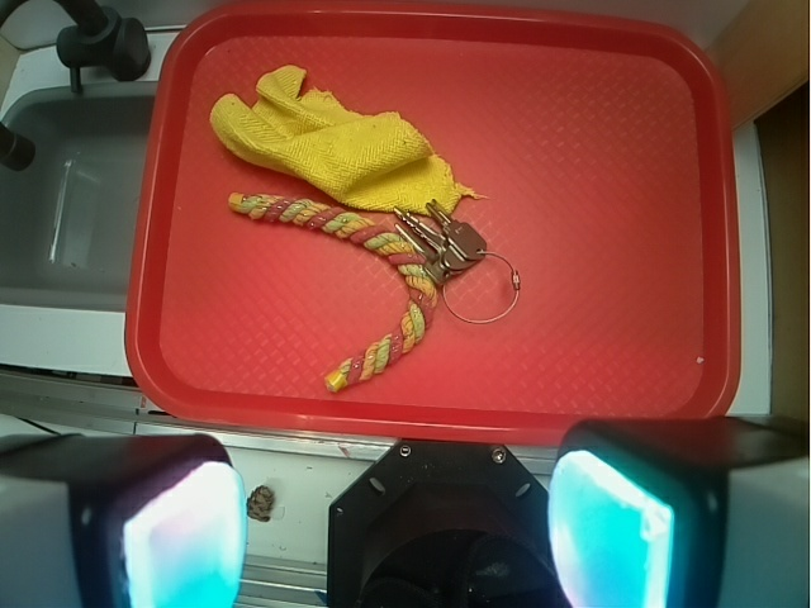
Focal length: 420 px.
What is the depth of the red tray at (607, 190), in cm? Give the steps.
Real size ≈ 40.6 cm
Opposite edges: (142, 205), (737, 238)
Apparent size = √((737 - 142)² + (238 - 205)²) = 596 px
Depth = focal length × real size / apparent size = 420 × 40.6 / 596 = 28.6 cm
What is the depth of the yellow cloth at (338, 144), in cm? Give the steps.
Real size ≈ 16.8 cm
Opposite edges: (228, 94), (459, 200)
Apparent size = √((459 - 228)² + (200 - 94)²) = 254 px
Depth = focal length × real size / apparent size = 420 × 16.8 / 254 = 27.8 cm
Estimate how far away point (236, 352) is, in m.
0.283
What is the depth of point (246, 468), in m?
0.278
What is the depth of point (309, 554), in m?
0.272
